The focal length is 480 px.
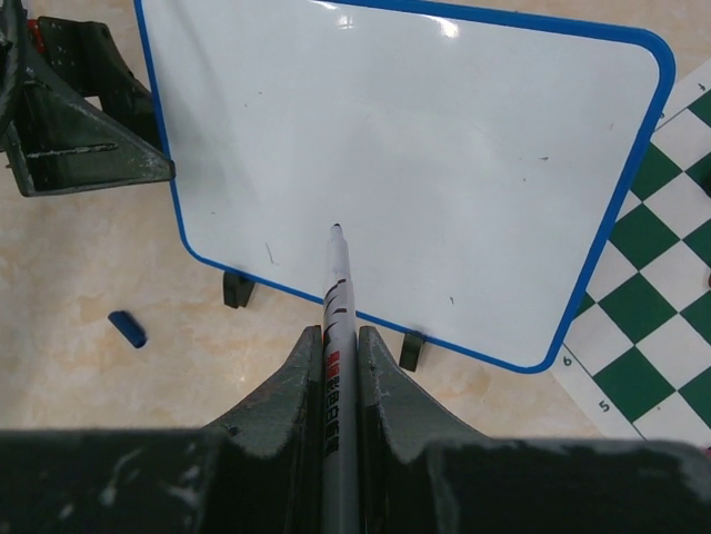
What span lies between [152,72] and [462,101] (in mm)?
208

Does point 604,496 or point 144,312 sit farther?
point 144,312

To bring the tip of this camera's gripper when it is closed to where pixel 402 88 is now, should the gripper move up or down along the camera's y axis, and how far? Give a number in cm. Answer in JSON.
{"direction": "up", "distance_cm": 11.5}

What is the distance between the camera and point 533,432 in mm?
330

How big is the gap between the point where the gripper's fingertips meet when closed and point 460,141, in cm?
15.0

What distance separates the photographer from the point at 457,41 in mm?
230

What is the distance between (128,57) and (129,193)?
0.162 m

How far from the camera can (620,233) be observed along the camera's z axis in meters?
0.347

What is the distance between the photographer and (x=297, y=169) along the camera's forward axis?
0.311m

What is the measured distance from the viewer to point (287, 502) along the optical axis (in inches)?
2.14

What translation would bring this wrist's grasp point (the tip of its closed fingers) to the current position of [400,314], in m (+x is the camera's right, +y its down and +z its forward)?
(0.035, 0.012, 0.190)

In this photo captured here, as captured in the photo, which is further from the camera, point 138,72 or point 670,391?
point 138,72

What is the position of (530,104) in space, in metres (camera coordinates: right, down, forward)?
(0.084, -0.079, 0.231)

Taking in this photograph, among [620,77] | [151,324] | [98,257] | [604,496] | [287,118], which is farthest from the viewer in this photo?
[98,257]

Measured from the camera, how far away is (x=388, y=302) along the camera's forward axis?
33.8cm

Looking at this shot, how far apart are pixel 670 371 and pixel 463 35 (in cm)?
25.7

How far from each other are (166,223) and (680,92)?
44.3cm

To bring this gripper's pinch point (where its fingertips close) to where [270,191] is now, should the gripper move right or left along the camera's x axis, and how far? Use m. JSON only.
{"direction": "left", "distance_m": 0.055}

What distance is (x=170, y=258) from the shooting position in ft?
1.431

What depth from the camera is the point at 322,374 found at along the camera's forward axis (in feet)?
0.330

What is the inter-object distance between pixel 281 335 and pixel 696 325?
0.984ft

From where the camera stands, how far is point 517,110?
9.27 inches

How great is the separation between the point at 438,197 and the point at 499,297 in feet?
0.246

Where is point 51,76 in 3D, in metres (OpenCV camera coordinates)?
(-0.170, -0.106, 0.267)

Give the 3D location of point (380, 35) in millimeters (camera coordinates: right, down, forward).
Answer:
(13, -117, 243)

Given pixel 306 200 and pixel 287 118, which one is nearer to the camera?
pixel 287 118

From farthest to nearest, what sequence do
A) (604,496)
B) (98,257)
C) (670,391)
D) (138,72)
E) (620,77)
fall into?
(138,72), (98,257), (670,391), (620,77), (604,496)
